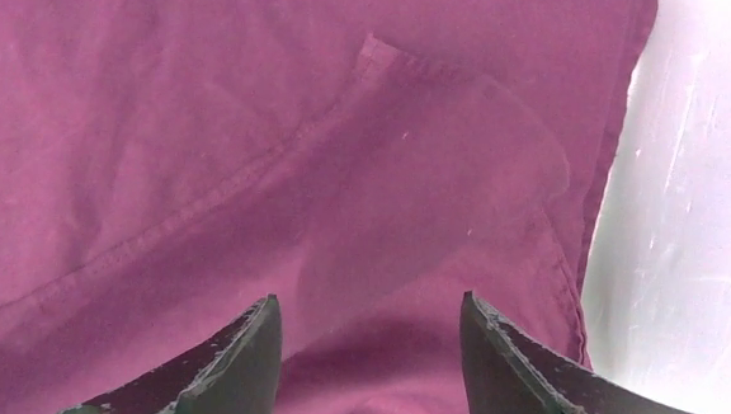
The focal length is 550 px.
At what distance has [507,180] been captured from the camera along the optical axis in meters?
0.18

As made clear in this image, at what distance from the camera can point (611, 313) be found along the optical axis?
306mm

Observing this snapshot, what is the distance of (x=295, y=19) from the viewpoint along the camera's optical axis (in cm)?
24.2

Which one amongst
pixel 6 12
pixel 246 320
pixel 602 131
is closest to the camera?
pixel 246 320

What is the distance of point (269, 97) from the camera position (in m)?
0.24

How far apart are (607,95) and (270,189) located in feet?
0.59

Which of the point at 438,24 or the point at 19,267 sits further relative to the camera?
the point at 438,24

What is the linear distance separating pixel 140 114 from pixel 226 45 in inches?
1.81

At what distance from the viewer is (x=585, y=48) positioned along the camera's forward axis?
10.99 inches

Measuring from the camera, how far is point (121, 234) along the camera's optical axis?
0.756 ft

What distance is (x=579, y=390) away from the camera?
8.1 cm

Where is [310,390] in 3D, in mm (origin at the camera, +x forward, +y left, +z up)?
(236, 24, -81)

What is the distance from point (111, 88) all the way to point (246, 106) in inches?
2.12

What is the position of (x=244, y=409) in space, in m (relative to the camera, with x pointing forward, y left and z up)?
(0.104, 0.023, -0.039)

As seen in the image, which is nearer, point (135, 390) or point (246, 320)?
point (135, 390)

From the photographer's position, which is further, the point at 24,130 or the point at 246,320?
the point at 24,130

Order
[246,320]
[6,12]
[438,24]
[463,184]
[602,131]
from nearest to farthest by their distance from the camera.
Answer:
1. [246,320]
2. [463,184]
3. [6,12]
4. [438,24]
5. [602,131]

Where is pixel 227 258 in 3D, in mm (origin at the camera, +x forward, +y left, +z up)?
(225, 56, -21)

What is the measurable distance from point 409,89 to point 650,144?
0.542 ft

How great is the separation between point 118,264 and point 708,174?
280mm

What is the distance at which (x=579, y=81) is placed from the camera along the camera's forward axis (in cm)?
28.0

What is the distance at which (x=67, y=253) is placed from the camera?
8.85 inches

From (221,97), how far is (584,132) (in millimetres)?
181
